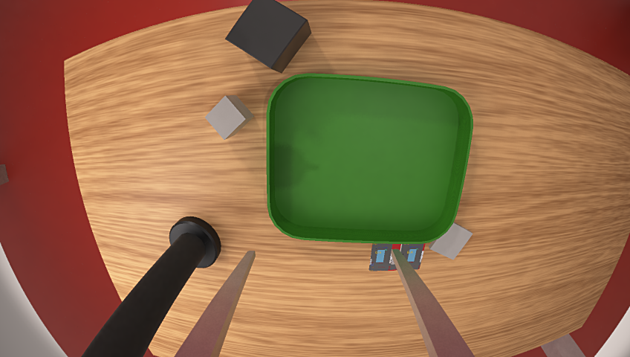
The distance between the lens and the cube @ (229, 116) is 30.0 centimeters.
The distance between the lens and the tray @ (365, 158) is 34.4 centimeters.
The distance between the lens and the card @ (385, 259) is 39.3 centimeters.
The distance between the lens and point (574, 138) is 31.0 centimeters.
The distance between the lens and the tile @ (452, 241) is 37.1 centimeters.
